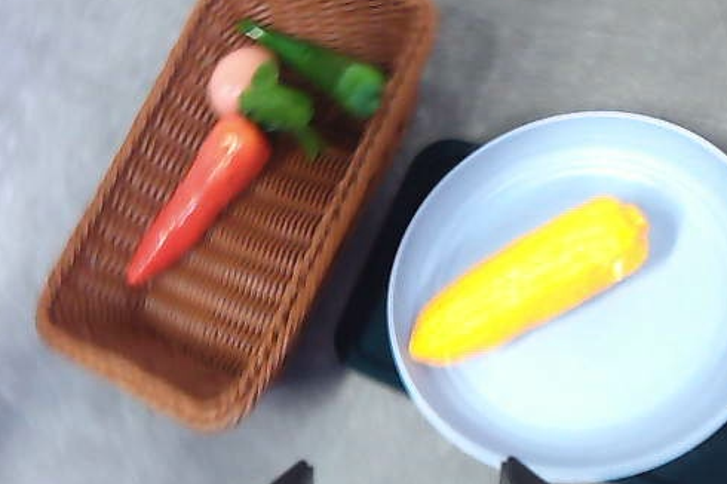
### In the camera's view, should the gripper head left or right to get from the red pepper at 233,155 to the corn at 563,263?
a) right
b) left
a)

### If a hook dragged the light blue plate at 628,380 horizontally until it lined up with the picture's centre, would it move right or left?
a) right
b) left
b)

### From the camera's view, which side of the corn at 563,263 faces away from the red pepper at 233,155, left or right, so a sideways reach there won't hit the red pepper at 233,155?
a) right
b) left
a)

